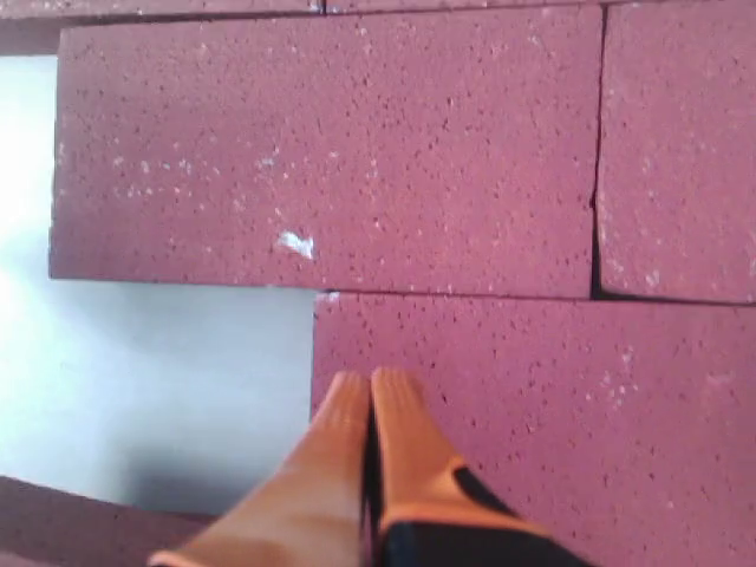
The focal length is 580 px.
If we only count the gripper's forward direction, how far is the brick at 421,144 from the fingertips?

~14 cm

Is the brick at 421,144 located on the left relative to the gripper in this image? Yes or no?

no

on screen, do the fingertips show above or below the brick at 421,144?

below

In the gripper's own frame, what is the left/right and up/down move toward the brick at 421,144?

right: 2 cm / up: 3 cm

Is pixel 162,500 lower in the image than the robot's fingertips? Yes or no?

yes

